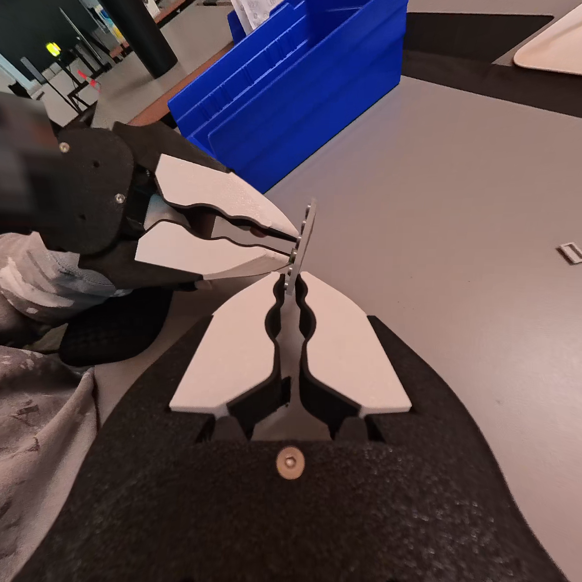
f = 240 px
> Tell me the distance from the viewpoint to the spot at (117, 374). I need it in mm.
About 287 millimeters.
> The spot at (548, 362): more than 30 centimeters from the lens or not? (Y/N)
N
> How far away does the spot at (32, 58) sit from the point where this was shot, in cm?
410.5 centimeters from the camera.
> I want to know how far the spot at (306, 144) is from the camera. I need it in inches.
Around 12.8 inches.
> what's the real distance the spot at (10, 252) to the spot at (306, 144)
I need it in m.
Close to 0.345 meters.
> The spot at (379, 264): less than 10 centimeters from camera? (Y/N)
N
